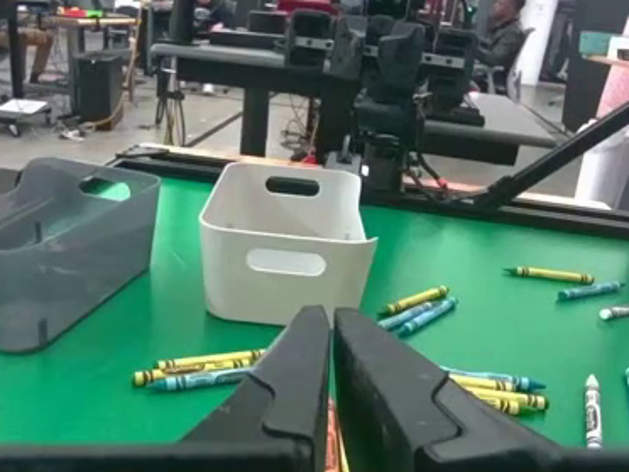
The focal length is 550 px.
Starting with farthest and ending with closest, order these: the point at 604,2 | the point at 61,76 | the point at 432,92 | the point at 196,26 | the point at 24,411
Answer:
the point at 61,76
the point at 604,2
the point at 196,26
the point at 432,92
the point at 24,411

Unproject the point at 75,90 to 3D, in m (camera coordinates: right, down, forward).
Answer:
(-1.855, -1.126, 4.121)

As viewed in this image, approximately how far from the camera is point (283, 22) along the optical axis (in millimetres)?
1381

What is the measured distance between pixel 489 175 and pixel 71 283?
2.788 feet

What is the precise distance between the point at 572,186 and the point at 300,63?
3304 millimetres

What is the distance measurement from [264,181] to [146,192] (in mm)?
155

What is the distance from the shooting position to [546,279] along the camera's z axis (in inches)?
22.84

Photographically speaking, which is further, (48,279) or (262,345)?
(262,345)

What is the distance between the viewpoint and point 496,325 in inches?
18.78

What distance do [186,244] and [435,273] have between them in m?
0.26

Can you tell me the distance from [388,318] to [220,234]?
16.1cm

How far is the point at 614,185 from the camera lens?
3156mm

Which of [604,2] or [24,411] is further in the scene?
[604,2]

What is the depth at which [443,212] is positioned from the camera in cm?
73.7

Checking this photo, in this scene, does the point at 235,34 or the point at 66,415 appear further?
the point at 235,34

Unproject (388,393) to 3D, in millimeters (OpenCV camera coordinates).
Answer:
(9, 20, 71)

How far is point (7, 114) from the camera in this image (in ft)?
12.86

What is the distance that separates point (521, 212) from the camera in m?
0.73

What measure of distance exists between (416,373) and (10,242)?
0.51 meters

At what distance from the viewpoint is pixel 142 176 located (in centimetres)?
49.6

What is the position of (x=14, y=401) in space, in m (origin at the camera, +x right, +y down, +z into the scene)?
(-0.183, 0.101, 0.322)

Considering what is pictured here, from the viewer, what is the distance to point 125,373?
1.181ft

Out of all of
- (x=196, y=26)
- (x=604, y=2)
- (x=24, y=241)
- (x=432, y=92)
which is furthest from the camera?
(x=604, y=2)
